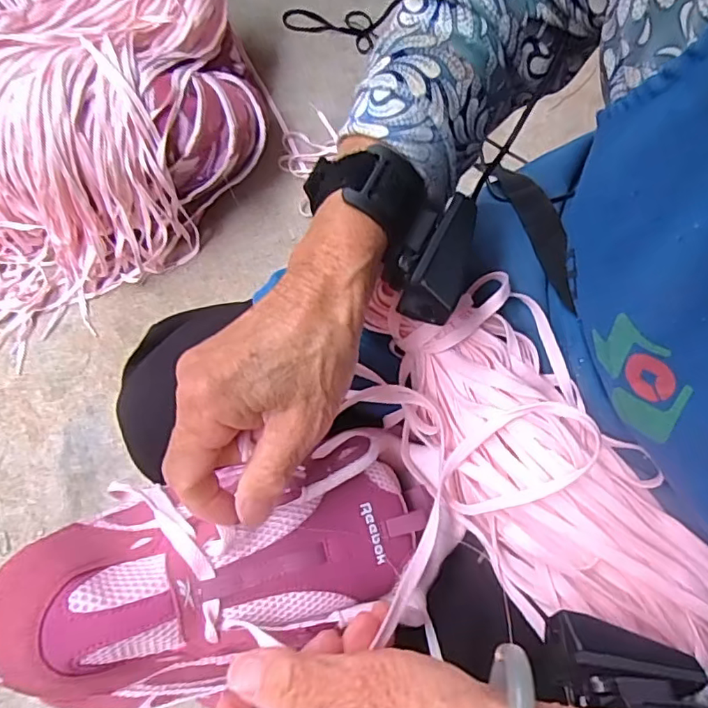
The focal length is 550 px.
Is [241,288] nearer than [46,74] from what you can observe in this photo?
No

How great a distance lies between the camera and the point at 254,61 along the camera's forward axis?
3.075ft

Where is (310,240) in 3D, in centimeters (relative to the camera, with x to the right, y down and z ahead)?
(-1.9, -5.3, 26.4)

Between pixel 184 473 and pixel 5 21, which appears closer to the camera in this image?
pixel 184 473

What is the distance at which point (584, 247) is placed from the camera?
300 millimetres

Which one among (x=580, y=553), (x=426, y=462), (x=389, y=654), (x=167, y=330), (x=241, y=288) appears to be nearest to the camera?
(x=389, y=654)

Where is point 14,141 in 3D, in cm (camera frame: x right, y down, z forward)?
(-41.0, -25.8, 71.7)

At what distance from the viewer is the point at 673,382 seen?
241mm

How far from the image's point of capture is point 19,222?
2.671 feet

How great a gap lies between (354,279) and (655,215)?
134 mm

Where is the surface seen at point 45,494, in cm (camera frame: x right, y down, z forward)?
(-41.1, 19.2, 77.6)

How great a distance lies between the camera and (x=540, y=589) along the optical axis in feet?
1.015

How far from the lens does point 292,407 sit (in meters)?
0.244

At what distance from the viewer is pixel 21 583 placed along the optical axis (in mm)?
259

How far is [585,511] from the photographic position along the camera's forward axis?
298 millimetres

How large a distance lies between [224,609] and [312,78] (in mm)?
876

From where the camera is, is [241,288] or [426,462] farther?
[241,288]

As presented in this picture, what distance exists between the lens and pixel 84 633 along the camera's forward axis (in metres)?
0.252

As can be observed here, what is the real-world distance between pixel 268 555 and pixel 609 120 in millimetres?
281

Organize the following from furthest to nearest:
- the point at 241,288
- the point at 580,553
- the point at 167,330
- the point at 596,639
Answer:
the point at 241,288, the point at 167,330, the point at 580,553, the point at 596,639

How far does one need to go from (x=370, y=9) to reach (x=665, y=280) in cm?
94.0

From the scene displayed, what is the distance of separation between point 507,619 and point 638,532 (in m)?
0.087

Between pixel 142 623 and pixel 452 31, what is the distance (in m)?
0.318
